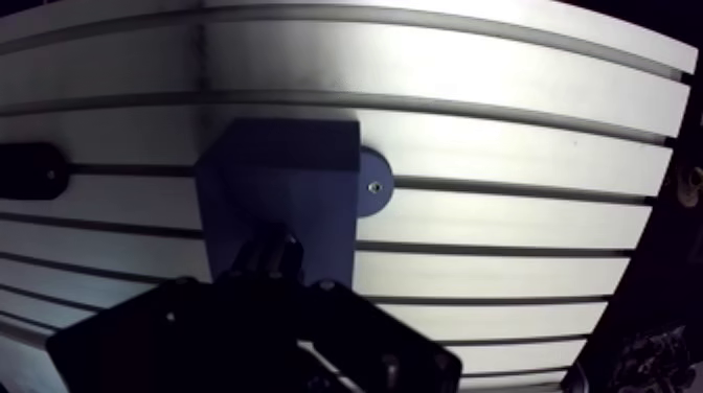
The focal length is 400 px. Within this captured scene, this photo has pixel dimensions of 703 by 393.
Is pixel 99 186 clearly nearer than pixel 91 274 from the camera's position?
Yes

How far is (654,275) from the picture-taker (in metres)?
1.516

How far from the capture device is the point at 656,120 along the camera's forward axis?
215 millimetres

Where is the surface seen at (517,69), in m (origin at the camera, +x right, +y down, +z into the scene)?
(0.098, -0.080, 0.207)

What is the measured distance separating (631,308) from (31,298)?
2.240 m

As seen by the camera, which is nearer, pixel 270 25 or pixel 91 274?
pixel 270 25

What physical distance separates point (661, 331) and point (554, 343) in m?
2.074

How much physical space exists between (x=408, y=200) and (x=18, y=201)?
0.328 meters

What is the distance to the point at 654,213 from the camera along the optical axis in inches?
53.18

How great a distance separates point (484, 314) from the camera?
30.5 centimetres

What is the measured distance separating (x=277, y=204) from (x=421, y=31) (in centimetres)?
12.0

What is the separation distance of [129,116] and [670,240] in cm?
204.4

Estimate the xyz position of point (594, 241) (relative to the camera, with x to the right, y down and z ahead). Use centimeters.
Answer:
(19.1, 2.7, 26.6)

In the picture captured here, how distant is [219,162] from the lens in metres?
0.173

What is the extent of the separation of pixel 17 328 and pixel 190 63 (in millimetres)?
427

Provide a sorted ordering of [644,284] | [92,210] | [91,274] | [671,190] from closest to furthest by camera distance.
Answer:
[92,210]
[91,274]
[671,190]
[644,284]

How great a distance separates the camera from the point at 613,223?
257 mm

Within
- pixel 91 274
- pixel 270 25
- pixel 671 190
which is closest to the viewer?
pixel 270 25

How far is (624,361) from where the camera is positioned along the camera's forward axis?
5.393 feet

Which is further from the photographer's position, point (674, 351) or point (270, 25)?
point (674, 351)

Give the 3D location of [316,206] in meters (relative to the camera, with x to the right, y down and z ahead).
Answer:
(-0.014, 0.000, 0.177)

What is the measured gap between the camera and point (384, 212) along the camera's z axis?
0.259 meters

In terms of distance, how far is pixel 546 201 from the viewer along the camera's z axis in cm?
25.1
